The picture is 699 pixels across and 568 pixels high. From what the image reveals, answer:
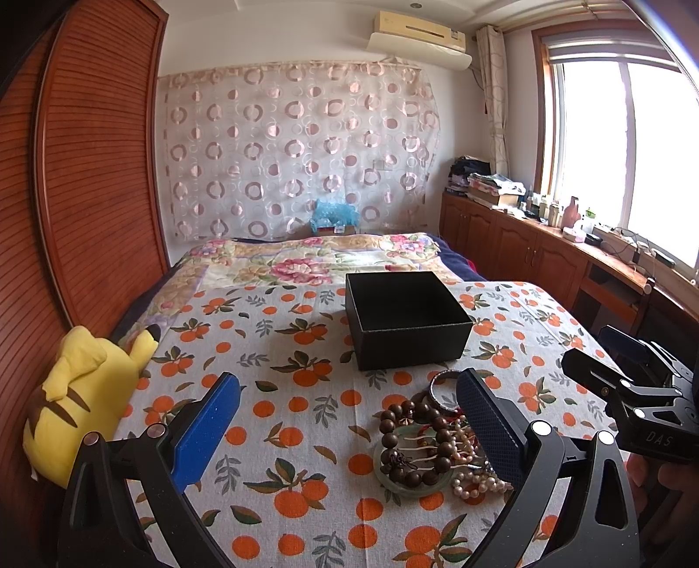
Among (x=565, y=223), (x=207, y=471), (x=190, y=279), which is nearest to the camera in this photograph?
(x=207, y=471)

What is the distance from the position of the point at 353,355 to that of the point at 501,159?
224.5cm

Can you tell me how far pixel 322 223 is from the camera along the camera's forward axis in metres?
2.037

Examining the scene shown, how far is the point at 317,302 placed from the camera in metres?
0.404

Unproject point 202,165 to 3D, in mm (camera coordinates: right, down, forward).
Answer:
(-1155, -1037, 1697)

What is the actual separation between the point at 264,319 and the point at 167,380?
0.160 metres

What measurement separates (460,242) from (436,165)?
0.713m

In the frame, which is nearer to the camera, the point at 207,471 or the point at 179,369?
the point at 207,471

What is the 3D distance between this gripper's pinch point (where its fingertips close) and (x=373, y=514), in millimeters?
133

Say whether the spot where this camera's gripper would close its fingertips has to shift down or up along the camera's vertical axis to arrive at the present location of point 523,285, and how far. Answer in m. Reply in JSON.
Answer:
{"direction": "up", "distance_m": 0.060}

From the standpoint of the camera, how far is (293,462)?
192 millimetres

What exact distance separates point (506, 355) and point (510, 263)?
4.920 ft

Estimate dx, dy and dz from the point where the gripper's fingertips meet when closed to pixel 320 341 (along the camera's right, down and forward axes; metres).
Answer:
(-0.035, 0.020, 0.200)

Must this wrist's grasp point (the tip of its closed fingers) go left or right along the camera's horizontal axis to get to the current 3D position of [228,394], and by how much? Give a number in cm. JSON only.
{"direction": "left", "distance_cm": 4.9}

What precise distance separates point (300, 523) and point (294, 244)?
4.587ft

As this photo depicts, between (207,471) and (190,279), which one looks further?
(190,279)

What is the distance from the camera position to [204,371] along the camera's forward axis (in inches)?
10.68

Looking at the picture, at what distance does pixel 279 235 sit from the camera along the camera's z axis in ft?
6.976

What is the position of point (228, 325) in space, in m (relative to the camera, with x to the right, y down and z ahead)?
(-0.168, 0.039, 0.348)

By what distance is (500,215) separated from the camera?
1547mm

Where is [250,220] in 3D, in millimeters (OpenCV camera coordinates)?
(-797, -619, 2013)

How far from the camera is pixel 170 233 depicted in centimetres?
187.5

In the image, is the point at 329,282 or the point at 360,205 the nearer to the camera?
the point at 329,282

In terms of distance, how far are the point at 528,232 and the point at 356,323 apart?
154.1 centimetres

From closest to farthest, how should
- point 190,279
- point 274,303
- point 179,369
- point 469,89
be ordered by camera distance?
point 179,369 → point 274,303 → point 190,279 → point 469,89

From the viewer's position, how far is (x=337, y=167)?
1.973 metres

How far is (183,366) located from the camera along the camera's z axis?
274 mm
